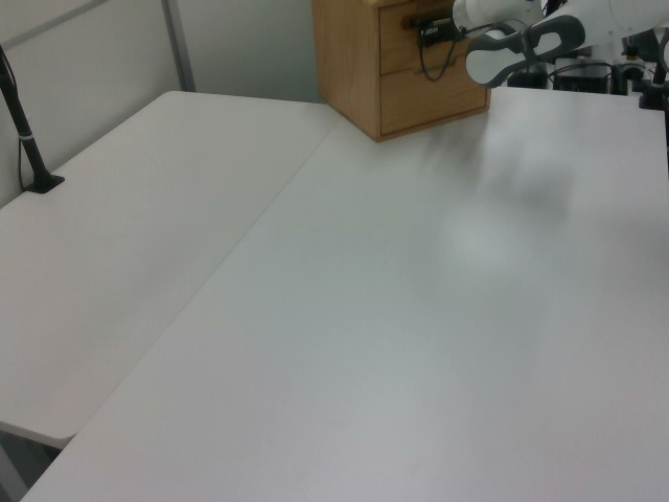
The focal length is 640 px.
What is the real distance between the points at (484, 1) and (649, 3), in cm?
33.6
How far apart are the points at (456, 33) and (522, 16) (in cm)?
17.2
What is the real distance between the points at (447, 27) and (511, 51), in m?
0.242
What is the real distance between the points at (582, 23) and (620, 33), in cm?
6.1
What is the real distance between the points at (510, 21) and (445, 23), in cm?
16.3
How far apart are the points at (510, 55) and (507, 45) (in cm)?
1.9
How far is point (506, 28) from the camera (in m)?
1.205
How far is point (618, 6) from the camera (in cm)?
99.2
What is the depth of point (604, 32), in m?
1.037
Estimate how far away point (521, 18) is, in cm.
120.3
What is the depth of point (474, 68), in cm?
121.3
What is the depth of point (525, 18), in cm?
119.6
